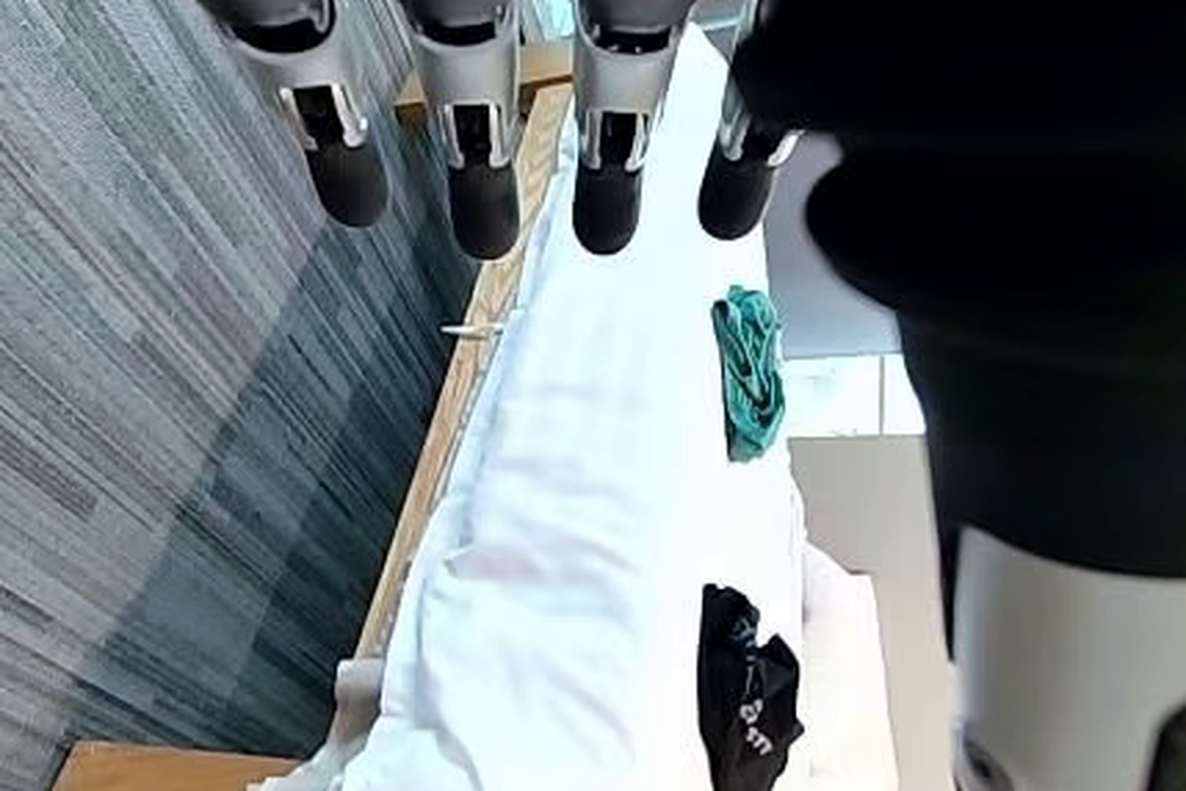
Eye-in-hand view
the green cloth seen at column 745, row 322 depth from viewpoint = 37.4 in.
